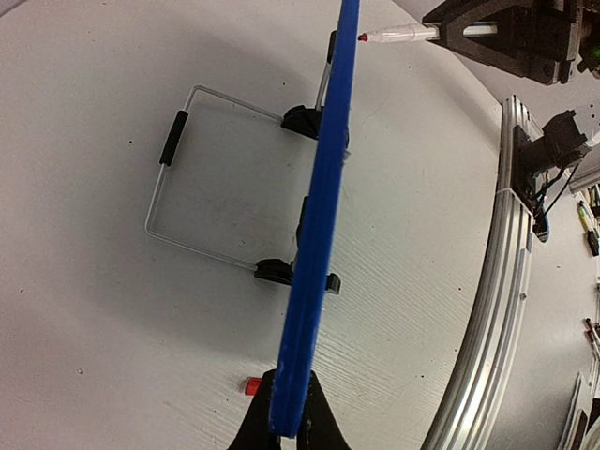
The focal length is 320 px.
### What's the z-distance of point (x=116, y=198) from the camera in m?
0.238 m

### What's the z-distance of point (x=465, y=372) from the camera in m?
0.315 m

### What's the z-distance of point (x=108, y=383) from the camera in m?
0.193 m

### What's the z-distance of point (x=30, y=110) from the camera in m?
0.223 m

